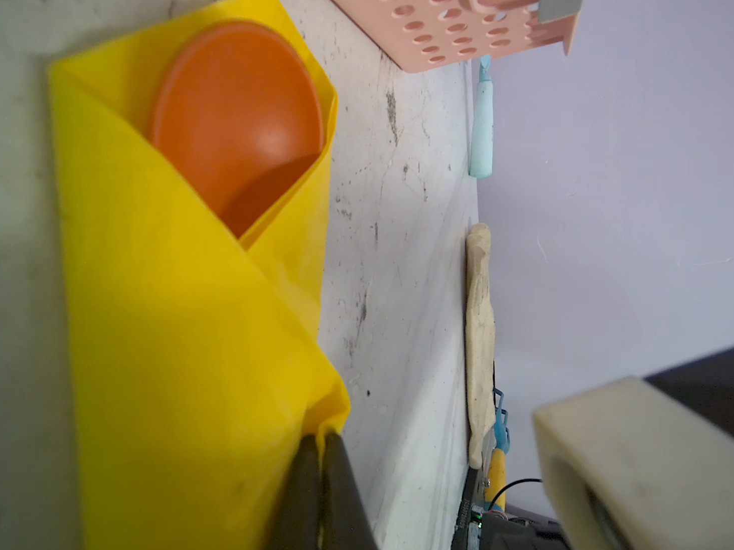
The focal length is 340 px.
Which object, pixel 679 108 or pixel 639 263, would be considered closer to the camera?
pixel 679 108

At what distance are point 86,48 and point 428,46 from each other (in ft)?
0.53

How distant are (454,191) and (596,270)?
1.051 feet

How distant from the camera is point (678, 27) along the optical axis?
1.481ft

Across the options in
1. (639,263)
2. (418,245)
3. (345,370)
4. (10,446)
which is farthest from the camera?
(639,263)

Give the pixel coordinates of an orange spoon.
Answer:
(236, 113)

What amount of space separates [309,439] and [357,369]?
6.0 cm

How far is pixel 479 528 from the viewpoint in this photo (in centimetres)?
35.4

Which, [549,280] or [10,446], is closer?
[10,446]

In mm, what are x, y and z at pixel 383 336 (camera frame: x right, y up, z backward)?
(7, -29, -175)

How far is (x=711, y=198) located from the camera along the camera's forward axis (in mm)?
482

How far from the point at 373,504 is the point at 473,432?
261mm

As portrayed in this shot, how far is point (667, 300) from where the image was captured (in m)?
0.53

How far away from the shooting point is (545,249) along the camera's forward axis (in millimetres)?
560

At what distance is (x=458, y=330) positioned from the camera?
14.19 inches

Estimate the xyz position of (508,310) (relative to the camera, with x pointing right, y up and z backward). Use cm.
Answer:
(23.0, -5.4, -60.2)

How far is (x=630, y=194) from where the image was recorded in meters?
0.51

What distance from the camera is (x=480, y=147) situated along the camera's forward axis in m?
0.42

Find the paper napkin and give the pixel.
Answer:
(173, 332)
